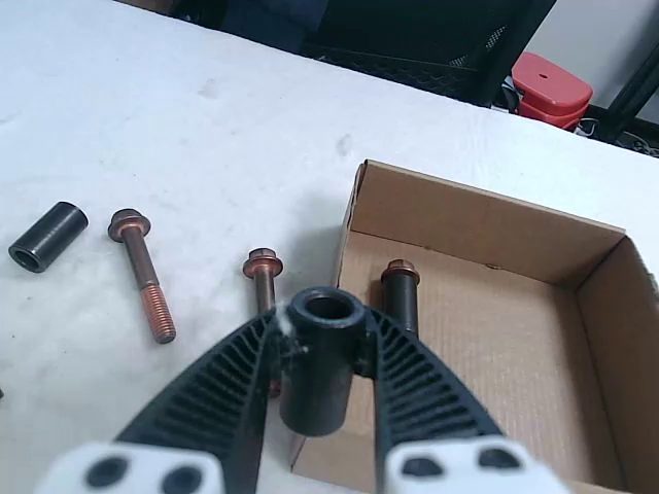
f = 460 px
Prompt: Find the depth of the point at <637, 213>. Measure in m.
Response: 0.465 m.

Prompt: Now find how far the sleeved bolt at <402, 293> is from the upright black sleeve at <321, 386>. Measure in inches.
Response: 6.6 in.

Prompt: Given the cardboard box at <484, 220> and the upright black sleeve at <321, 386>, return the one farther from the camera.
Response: The cardboard box.

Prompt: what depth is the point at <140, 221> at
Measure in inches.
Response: 11.1 in.

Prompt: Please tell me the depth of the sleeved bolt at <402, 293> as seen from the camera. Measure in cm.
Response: 28.8 cm.

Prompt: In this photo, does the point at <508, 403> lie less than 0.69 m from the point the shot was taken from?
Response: Yes.

